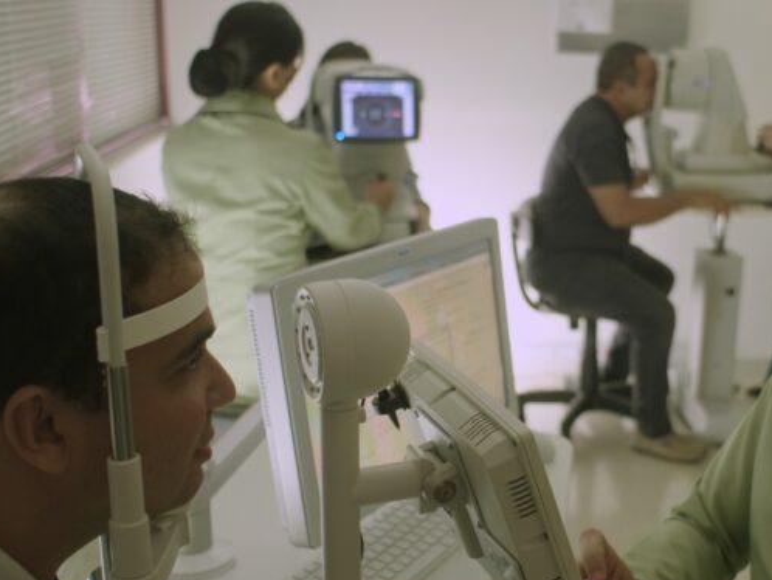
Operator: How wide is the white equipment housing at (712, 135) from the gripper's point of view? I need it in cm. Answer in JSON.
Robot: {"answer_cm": 33.4}
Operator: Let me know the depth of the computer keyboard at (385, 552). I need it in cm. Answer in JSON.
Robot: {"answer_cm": 260.2}
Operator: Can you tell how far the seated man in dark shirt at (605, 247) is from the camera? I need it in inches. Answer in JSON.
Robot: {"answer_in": 188.8}
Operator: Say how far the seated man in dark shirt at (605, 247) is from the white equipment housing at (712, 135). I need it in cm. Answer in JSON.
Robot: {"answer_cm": 49.5}
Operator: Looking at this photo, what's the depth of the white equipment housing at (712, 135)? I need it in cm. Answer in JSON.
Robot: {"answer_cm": 493.3}
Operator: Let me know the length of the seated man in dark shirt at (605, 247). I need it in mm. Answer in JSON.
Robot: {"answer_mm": 1168}
